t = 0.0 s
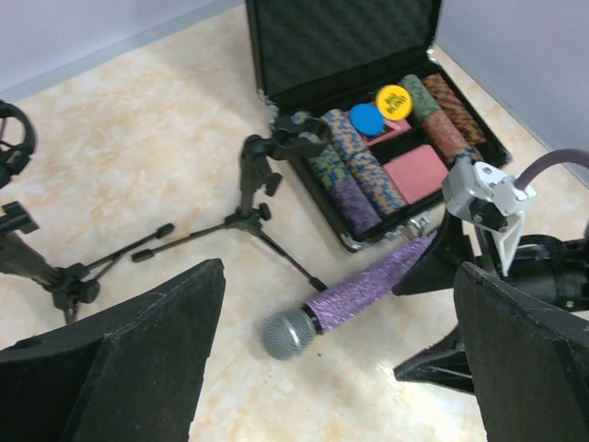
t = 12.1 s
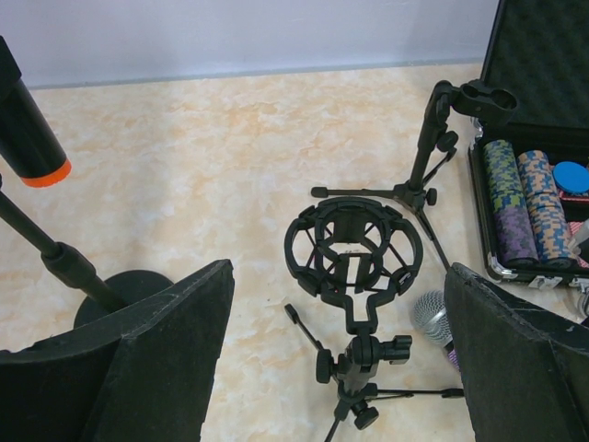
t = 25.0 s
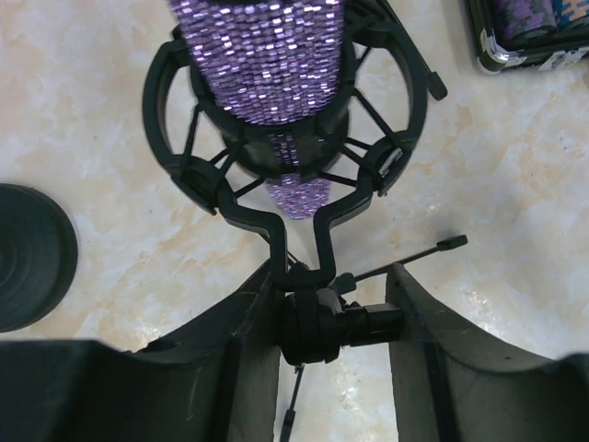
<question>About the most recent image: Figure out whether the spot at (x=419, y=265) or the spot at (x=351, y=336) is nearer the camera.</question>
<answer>That's the spot at (x=351, y=336).</answer>
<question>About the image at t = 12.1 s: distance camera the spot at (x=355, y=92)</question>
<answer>Roughly 62.5 cm from the viewpoint.</answer>
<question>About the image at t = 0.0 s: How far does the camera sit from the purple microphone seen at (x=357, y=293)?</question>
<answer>Around 44.0 cm.</answer>
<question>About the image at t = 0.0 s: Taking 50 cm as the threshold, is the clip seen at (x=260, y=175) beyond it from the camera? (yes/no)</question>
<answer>no</answer>
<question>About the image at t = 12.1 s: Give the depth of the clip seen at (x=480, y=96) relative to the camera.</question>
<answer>Its depth is about 33.0 cm.</answer>
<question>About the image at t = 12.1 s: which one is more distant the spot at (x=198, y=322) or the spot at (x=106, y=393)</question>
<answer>It would be the spot at (x=198, y=322).</answer>
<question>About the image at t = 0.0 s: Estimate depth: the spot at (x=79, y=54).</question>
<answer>Close to 55.0 cm.</answer>
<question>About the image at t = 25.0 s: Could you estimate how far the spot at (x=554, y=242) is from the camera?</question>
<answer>The spot at (x=554, y=242) sits about 29.4 cm away.</answer>
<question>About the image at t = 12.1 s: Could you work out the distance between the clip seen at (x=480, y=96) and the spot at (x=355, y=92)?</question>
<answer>roughly 31.7 cm</answer>
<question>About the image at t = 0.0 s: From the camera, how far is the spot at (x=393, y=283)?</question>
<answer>I'd estimate 45.8 cm.</answer>
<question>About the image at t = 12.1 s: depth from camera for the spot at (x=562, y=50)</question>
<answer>Close to 45.9 cm.</answer>
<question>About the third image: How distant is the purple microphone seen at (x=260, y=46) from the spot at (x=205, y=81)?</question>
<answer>That's roughly 2.7 cm.</answer>
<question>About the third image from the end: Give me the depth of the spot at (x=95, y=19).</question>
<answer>Estimated at 53.2 cm.</answer>
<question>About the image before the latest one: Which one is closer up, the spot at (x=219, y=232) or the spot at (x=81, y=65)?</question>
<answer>The spot at (x=219, y=232), by the look of it.</answer>
